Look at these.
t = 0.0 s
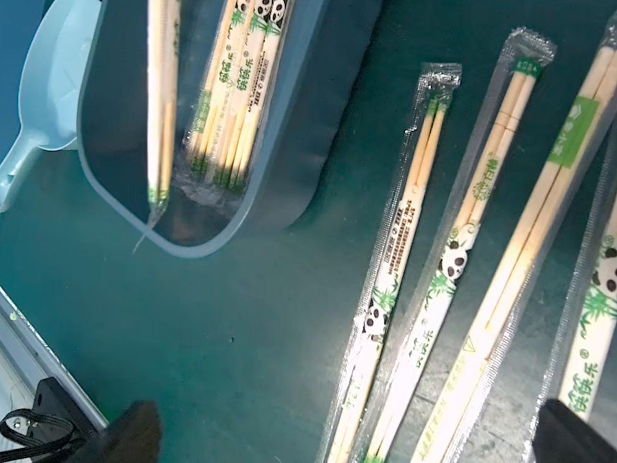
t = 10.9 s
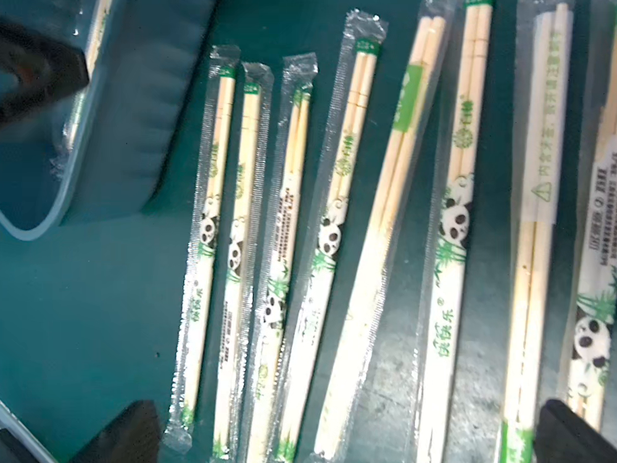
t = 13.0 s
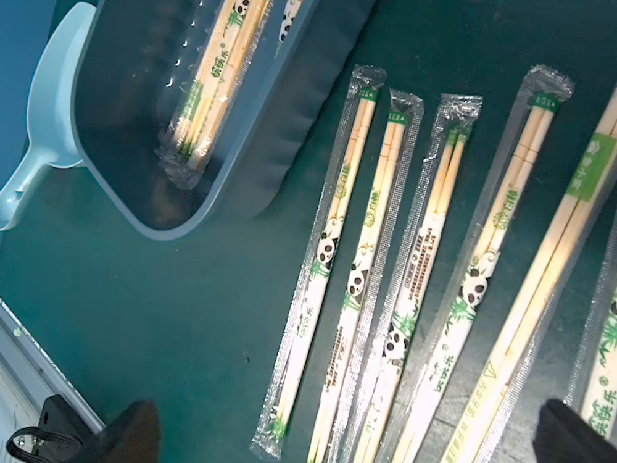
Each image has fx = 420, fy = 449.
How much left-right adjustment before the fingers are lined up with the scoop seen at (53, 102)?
Left by 27.7 centimeters

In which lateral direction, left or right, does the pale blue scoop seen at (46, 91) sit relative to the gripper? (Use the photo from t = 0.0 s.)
Left

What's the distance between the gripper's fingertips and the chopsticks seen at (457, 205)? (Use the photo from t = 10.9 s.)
10.6 centimeters

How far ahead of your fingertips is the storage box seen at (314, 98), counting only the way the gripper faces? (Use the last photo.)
17.6 centimeters

